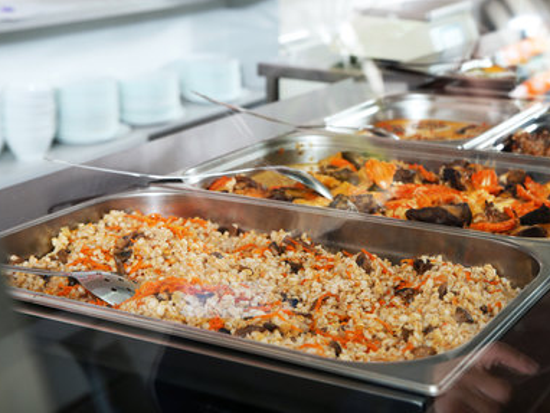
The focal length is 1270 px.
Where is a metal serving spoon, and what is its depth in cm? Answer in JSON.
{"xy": [209, 174], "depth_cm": 140.0}
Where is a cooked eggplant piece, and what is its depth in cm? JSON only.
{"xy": [442, 215], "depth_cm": 126.4}
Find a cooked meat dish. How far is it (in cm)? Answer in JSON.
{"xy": [275, 288], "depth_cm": 113.7}
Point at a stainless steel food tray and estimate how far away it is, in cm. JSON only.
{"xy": [331, 236], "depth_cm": 127.5}
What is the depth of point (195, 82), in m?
1.756
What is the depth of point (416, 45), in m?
2.065
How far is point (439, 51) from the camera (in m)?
2.063
